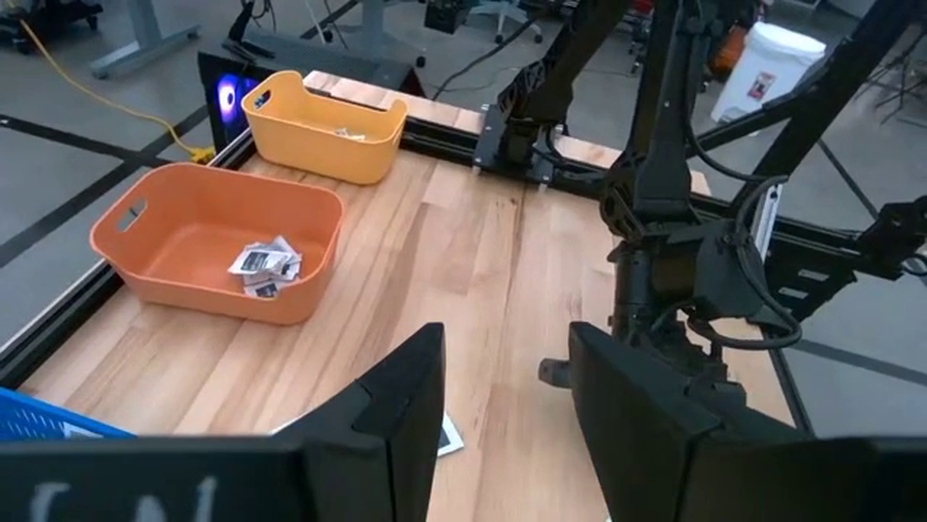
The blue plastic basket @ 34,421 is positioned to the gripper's left.
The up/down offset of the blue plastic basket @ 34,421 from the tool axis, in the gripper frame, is 16cm down.
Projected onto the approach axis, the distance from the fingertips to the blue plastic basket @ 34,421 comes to 17cm.
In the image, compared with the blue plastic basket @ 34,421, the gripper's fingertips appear higher.
